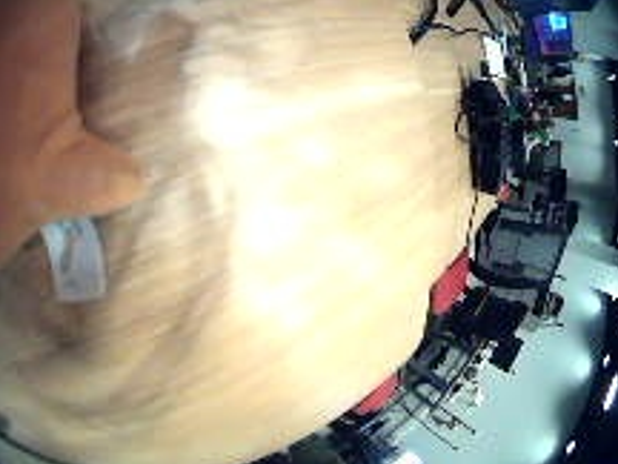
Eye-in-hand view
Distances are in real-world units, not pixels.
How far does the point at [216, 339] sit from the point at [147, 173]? 3.5 inches.
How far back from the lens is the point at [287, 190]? 3.9 inches.
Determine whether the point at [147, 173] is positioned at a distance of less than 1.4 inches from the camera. No.
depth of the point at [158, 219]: 2.9 inches.
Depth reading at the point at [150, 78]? 2.1 inches.
